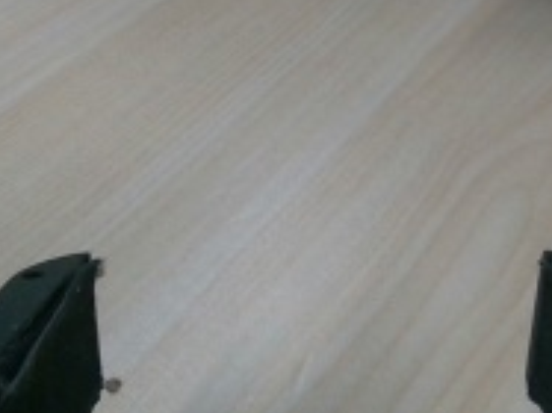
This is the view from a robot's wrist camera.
Which one is closer to the lens, the spot at pixel [293, 154] or the spot at pixel [146, 25], in this image?

The spot at pixel [293, 154]

